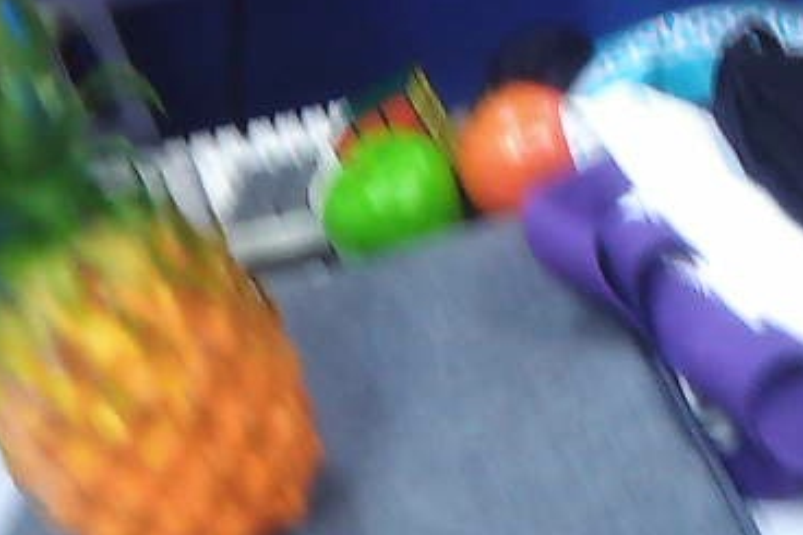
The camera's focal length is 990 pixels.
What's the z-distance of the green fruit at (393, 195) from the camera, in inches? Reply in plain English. The distance from the camera to the green fruit at (393, 195) is 20.6 inches.
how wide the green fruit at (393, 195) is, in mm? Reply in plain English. To fit around the green fruit at (393, 195), the fingers should spread 71 millimeters.
